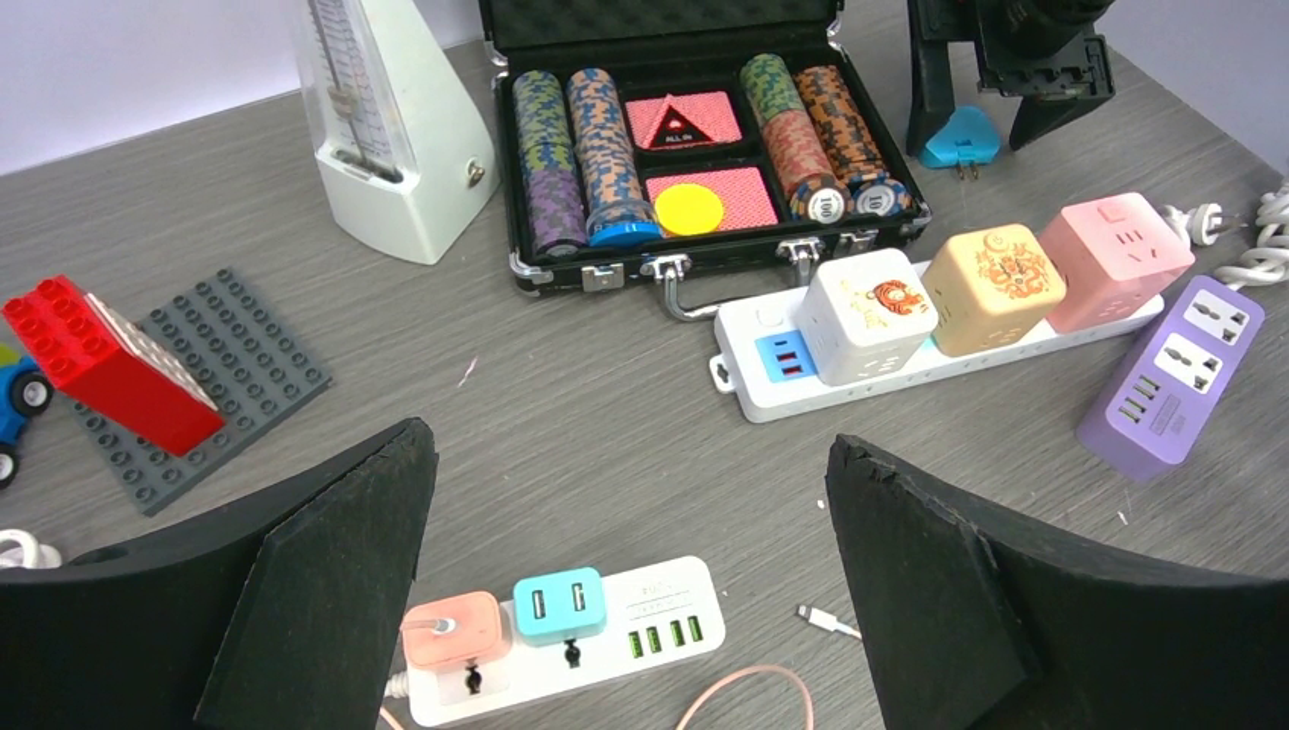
Input: Before I do anything, I need to know how wide the white cube located at [865, 315] is. I need it in inches. Answer in JSON.
Output: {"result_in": 2.8}
Input: As seen in the photo, which lies farther from the camera: the long white power strip located at [754, 318] or the white cube located at [865, 315]? Answer in JSON.
Output: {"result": "long white power strip"}
Input: So how far away from us is the tan cube located at [991, 280] in this picture in inches? Answer in JSON.
Output: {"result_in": 14.7}
